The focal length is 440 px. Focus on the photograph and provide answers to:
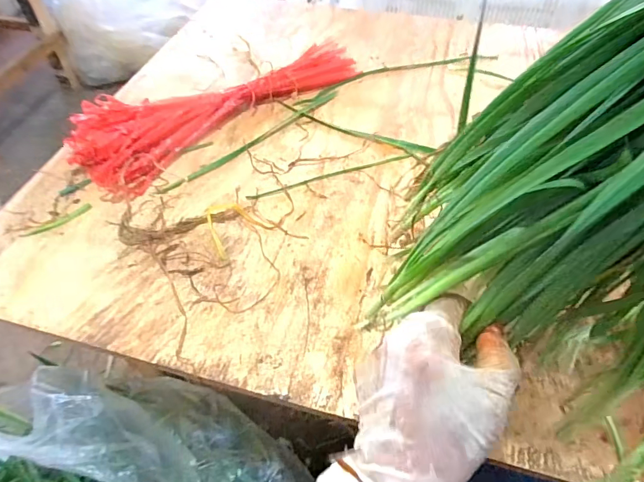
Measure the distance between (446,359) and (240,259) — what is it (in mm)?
227

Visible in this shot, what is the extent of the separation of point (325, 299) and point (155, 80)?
0.387 meters

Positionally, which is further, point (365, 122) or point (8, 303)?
point (365, 122)

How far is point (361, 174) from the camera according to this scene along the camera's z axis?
0.453 m

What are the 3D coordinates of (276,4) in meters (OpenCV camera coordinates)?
(-0.073, -0.378, 0.703)

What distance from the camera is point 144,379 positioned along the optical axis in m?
0.434

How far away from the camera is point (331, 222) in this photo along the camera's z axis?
417 mm

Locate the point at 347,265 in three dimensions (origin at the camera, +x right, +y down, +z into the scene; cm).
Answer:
(2.3, 2.1, 38.5)

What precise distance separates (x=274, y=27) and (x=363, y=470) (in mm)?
612

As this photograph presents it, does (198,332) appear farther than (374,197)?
No

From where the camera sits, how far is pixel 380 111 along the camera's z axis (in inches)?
20.50

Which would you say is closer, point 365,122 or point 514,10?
point 365,122

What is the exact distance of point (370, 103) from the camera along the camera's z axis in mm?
530

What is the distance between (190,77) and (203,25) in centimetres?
14.7

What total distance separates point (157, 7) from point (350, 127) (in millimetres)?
1067

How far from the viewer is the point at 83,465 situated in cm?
31.7

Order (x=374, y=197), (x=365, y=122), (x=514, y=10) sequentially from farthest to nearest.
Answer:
(x=514, y=10), (x=365, y=122), (x=374, y=197)

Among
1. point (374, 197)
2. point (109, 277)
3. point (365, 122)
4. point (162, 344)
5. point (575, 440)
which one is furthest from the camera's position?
point (365, 122)

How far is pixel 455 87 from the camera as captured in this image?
550mm

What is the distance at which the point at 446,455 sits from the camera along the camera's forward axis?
0.663ft

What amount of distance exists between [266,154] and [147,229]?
14.7 cm

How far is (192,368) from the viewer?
329mm

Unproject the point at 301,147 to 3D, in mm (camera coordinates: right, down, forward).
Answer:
(-22, -103, 482)
